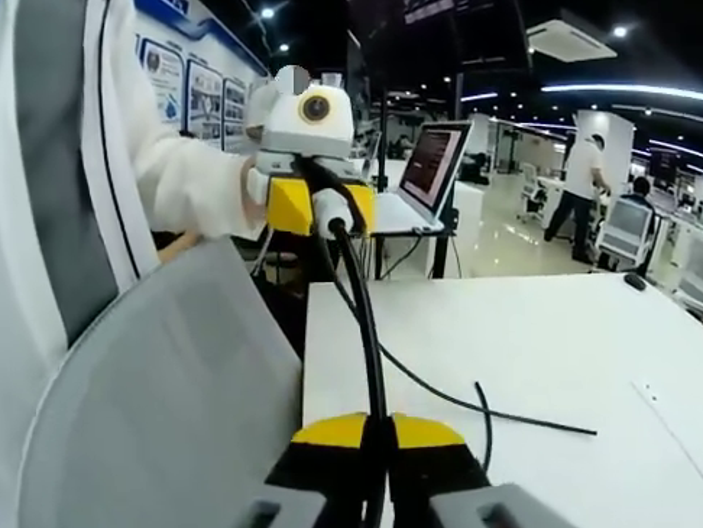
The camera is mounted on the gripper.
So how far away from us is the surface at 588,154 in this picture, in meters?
Roughly 2.505 m.
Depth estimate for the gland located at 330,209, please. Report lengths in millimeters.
Roughly 150 mm.
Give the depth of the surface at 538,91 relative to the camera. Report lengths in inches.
Roughly 165.5 in.
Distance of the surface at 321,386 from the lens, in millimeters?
Roughly 420 mm.
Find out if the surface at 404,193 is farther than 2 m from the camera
No.
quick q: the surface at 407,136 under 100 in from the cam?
No.
